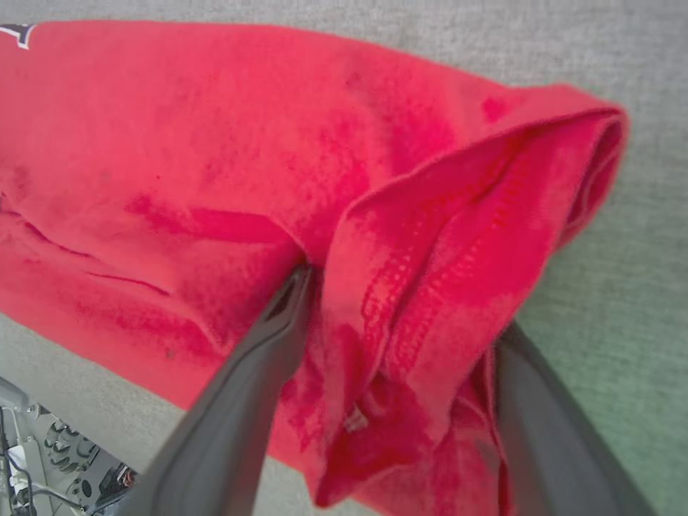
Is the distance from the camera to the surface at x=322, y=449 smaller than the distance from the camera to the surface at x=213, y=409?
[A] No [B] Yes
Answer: A
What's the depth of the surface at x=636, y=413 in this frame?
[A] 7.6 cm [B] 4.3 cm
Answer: A
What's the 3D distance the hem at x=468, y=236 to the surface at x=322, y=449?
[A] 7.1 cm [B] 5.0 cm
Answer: A
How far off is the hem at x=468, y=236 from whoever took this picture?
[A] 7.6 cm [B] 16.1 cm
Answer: A
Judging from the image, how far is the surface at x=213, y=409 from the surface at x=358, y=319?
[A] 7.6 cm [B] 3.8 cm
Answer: B
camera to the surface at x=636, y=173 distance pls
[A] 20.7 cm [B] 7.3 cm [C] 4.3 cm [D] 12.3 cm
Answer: B
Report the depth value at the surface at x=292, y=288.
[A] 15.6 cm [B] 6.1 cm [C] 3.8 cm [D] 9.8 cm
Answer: D
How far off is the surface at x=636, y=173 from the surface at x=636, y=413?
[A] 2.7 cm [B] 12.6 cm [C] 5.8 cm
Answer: C
